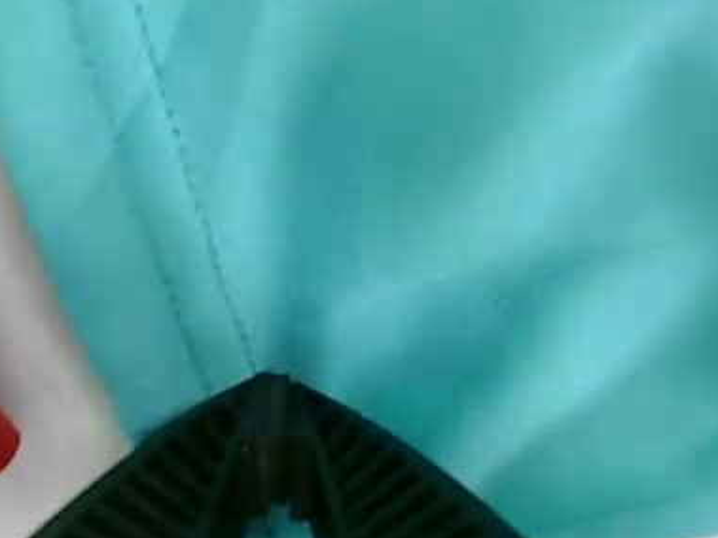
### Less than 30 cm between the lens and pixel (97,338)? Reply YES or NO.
YES

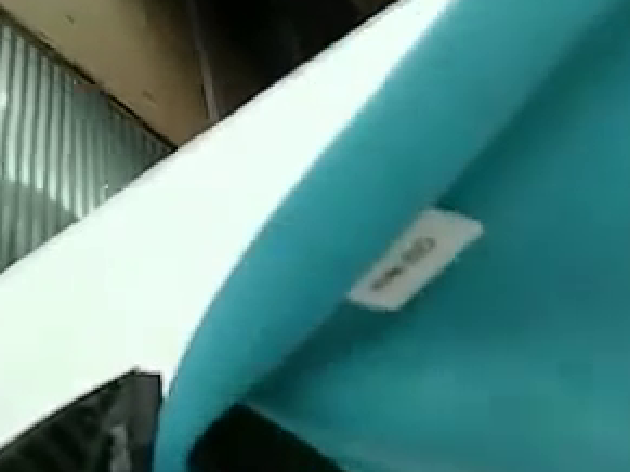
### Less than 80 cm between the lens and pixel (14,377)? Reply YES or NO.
YES

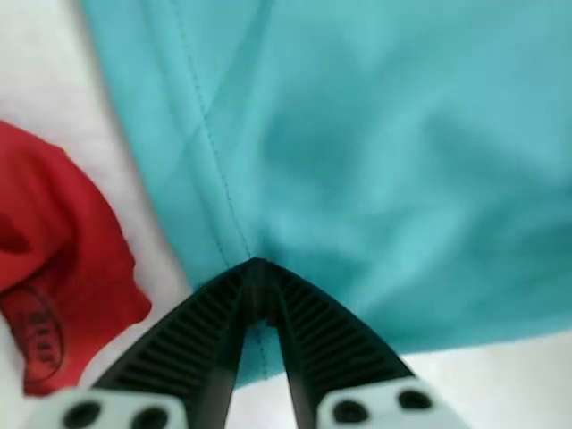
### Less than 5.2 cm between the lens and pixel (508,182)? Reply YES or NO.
NO

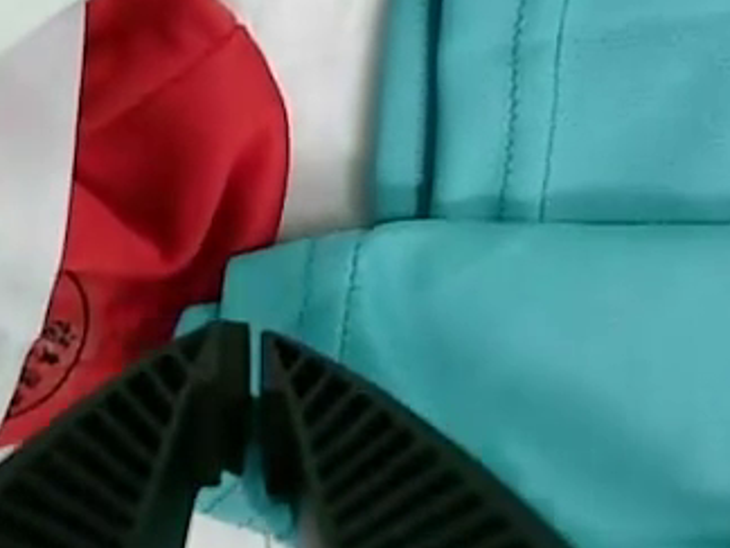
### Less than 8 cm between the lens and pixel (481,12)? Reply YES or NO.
NO

